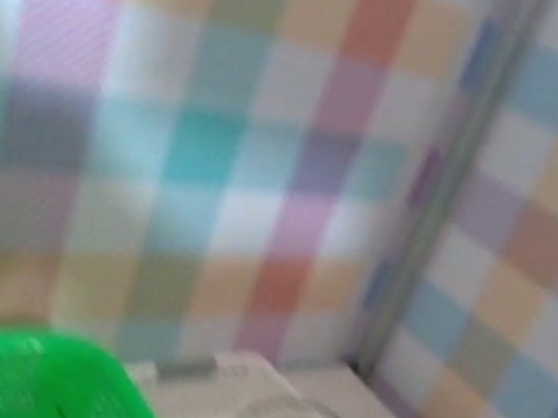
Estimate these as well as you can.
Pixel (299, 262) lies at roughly 95.9 cm from the camera.
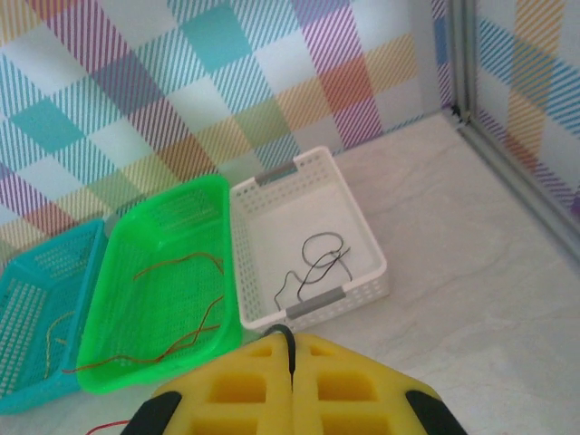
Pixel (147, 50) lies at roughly 57.5 cm from the camera.
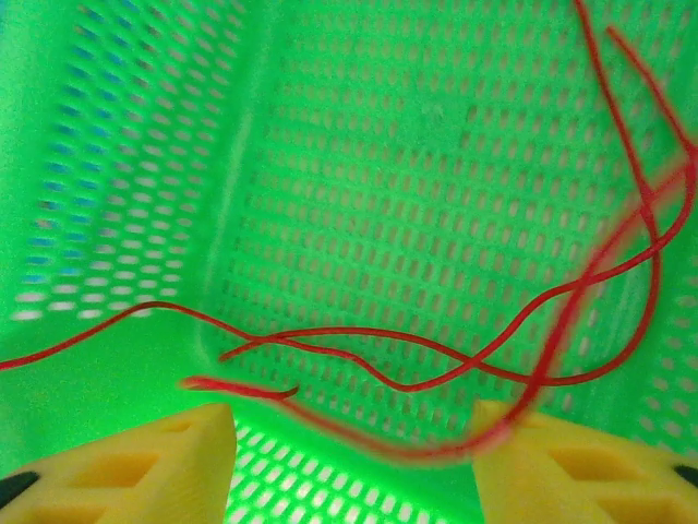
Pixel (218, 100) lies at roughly 20.9 cm from the camera.
